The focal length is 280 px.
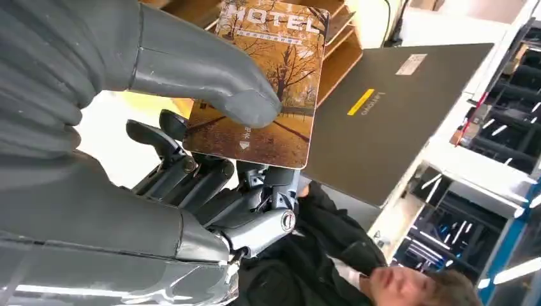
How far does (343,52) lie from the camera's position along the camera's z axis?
331mm
